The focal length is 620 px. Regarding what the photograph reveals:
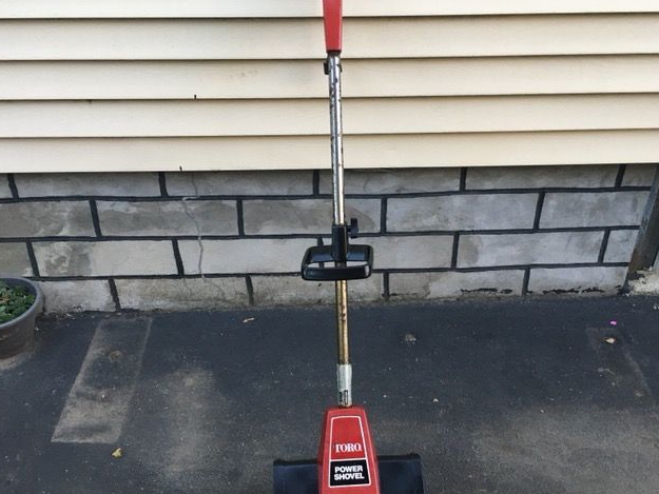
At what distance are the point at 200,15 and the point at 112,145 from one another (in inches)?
27.1

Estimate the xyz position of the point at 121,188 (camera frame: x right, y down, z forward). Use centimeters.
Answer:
(-94, -27, 281)

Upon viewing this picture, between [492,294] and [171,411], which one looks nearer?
[171,411]

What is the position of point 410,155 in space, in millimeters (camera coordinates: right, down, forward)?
(353, -399, 2704)

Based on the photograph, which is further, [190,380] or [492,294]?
[492,294]

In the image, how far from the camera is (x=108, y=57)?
240cm

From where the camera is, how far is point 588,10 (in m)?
2.37

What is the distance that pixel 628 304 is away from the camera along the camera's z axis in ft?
10.3

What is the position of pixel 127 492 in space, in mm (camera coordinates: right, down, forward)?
(-721, 875, 2194)

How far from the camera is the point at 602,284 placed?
3178 mm

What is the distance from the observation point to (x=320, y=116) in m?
2.59

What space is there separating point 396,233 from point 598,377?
3.58 feet

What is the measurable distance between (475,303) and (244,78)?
1598 mm

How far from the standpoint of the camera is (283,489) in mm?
1932

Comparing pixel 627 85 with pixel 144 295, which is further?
pixel 144 295

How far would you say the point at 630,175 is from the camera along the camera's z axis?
2.90 meters

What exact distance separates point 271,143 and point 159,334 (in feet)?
3.52

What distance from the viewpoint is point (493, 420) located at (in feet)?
8.10

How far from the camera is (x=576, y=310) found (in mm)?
3102

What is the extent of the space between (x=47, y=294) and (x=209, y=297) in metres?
0.78

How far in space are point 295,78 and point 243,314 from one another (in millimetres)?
1218
